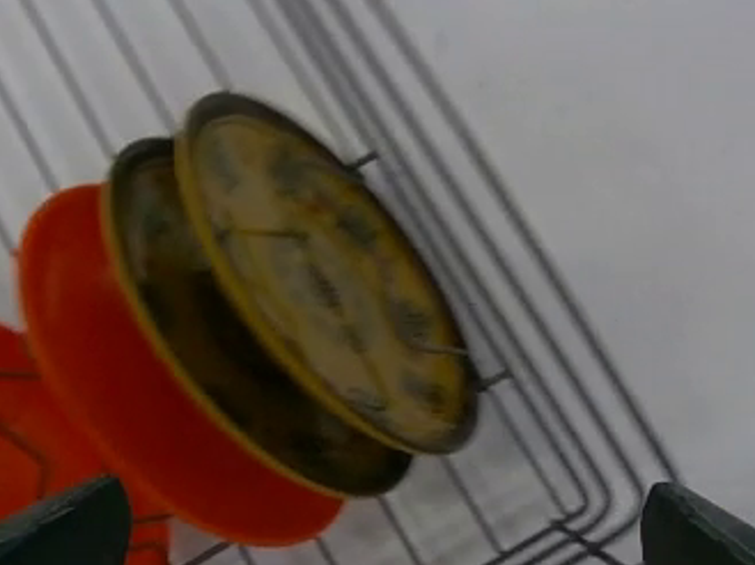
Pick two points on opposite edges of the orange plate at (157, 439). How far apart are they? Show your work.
Real span: about 12.8 cm
Opposite edges: (28, 228), (273, 546)
Span in pixels = sqrt((273 - 28)^2 + (546 - 228)^2) = 401 px
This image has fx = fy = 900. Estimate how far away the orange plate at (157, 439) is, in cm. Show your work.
Depth = focal length * real span / span in pixels = 900 * 12.8 / 401 = 28.7 cm
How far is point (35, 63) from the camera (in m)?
0.435
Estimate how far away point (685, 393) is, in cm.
37.3
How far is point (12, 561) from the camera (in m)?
0.109
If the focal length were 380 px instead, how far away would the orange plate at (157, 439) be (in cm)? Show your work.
Depth = focal length * real span / span in pixels = 380 * 12.8 / 401 = 12.1 cm
